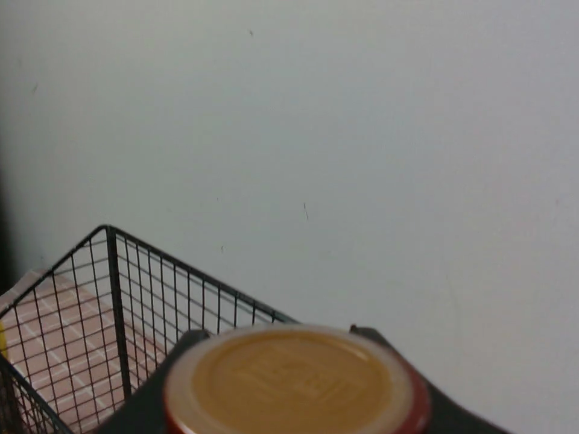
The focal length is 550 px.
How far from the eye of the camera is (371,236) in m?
0.371

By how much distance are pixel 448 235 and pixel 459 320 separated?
55 mm

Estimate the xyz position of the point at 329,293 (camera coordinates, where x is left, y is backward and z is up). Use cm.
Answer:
(-3.0, -41.5, -5.8)

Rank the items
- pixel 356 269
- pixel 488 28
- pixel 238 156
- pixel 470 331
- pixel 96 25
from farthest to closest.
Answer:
pixel 96 25, pixel 238 156, pixel 356 269, pixel 470 331, pixel 488 28

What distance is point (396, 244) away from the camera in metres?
0.360

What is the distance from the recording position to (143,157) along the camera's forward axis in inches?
21.40

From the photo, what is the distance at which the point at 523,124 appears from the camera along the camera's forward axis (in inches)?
11.34

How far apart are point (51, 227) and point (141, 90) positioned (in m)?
0.324

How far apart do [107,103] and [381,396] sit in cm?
53.9

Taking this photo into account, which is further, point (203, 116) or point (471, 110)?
point (203, 116)

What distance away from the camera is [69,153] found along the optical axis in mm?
653

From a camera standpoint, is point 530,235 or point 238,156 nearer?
point 530,235

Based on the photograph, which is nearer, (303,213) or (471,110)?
(471,110)

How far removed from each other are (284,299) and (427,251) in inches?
5.87

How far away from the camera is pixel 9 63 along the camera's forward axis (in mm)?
704

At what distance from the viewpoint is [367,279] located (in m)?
0.384

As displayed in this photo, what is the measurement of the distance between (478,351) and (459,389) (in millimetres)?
33

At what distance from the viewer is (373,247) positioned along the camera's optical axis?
37.3 centimetres

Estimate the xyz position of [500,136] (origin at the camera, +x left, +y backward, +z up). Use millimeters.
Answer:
(-111, -297, 43)

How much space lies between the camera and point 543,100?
0.279m

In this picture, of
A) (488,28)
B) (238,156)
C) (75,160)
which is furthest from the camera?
(75,160)

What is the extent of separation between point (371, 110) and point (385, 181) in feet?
0.151

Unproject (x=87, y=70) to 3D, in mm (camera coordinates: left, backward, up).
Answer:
(212, -572, 155)
